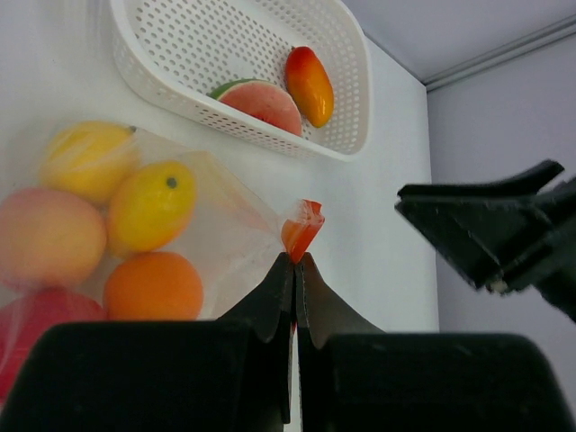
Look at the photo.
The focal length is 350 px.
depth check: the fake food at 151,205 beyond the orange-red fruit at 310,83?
No.
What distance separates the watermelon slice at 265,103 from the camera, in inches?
17.1 in.
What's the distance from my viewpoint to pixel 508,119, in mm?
747 mm.
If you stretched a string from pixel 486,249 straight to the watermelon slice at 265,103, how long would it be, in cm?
30.4 cm.
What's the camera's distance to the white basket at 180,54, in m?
0.400 m.
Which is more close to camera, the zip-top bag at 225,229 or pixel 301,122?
The zip-top bag at 225,229.
